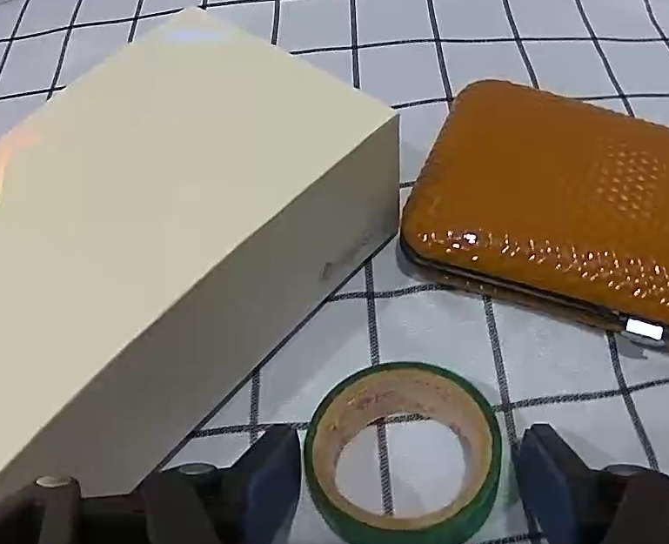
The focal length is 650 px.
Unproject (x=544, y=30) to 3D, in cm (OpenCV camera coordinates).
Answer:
(8.9, -10.6, 25.8)

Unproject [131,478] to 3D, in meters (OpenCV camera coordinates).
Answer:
(-0.054, 0.053, 0.159)

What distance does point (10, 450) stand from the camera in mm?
121

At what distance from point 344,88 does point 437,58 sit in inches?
3.84

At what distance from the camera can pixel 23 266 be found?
0.479ft

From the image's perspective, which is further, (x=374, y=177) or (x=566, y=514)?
(x=374, y=177)

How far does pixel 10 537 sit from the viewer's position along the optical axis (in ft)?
0.28

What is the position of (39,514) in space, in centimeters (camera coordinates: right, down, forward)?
(-4.7, 3.7, 8.8)

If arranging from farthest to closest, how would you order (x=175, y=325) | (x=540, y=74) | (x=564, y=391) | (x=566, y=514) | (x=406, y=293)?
(x=540, y=74) > (x=406, y=293) > (x=564, y=391) > (x=175, y=325) > (x=566, y=514)

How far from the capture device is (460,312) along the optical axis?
0.19 metres

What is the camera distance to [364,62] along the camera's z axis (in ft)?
0.83

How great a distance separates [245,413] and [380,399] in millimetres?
39

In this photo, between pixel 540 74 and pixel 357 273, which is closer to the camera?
pixel 357 273

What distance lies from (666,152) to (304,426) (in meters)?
0.14

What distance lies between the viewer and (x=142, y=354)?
139mm

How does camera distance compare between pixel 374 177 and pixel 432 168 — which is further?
pixel 432 168

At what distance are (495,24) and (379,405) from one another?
0.18m

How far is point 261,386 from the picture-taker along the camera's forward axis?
18.1 cm

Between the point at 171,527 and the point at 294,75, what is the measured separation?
12.8 centimetres

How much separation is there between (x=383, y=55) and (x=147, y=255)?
0.15 metres

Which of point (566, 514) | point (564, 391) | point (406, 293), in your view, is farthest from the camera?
point (406, 293)

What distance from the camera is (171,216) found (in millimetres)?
151

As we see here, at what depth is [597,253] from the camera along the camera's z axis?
0.557ft
